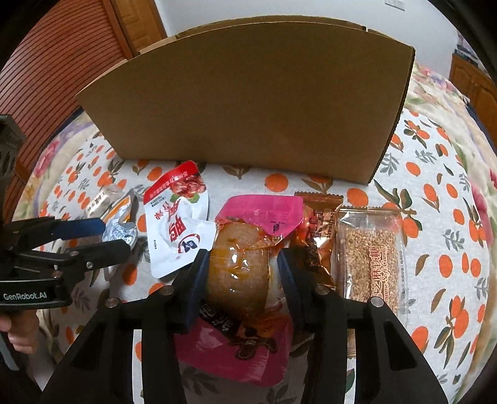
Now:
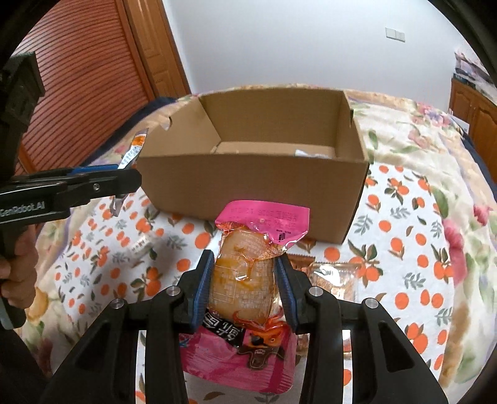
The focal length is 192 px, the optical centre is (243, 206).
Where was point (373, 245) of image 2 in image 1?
[405, 191]
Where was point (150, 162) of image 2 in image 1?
[102, 87]
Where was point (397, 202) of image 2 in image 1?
[420, 145]
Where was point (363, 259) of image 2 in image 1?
[398, 206]
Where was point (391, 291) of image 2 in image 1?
[433, 253]
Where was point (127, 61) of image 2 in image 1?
[103, 25]
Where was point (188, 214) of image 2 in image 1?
[155, 158]
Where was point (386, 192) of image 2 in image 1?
[405, 132]
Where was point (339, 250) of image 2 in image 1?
[366, 193]
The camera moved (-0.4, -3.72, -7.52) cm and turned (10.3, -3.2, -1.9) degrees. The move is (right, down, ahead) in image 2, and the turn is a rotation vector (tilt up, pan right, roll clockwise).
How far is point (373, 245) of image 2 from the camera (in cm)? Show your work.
Same point in image 1: (405, 191)
Lens distortion: too large to triangulate
Depth ≈ 20.0 cm
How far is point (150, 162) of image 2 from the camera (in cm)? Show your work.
Same point in image 1: (102, 87)
Lens distortion: too large to triangulate
Depth ≈ 21.5 cm
